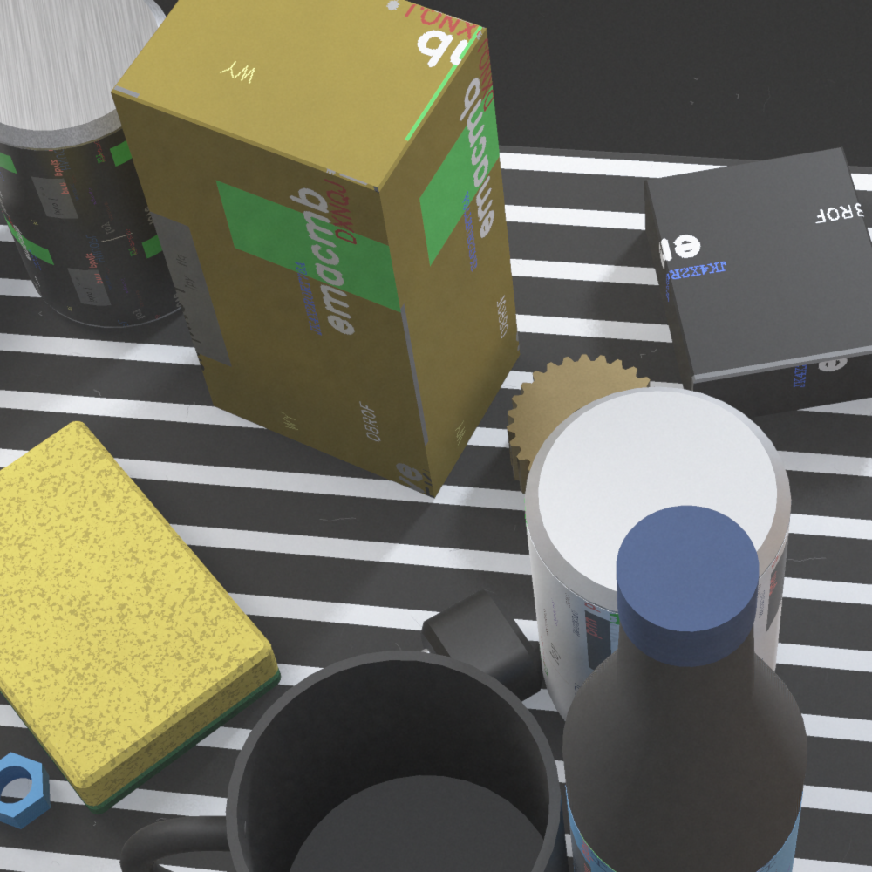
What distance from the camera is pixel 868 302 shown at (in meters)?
0.74

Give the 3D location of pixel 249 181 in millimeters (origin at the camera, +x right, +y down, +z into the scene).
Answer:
(-53, -73, 631)

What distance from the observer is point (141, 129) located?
2.090ft

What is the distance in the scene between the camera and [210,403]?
2.538 ft

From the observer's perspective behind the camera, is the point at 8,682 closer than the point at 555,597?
No

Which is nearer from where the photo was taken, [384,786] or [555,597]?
[555,597]

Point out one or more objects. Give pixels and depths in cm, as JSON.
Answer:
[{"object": "can", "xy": [78, 160], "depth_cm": 70.9}, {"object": "bottle", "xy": [684, 715], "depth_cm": 49.2}]

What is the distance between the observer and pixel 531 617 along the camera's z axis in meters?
0.72

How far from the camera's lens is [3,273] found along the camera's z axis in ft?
2.66

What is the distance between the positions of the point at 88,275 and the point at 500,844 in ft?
0.80

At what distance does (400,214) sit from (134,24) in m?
0.15

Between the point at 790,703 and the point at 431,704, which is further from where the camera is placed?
the point at 431,704

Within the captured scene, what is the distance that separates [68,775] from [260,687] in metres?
0.07

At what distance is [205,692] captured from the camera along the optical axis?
27.12 inches

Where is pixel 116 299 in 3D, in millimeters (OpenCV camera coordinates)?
(-112, -48, 774)

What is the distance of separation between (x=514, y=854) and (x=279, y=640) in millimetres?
109

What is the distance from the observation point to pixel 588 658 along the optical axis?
63.5cm

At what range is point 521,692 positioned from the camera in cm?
69.1
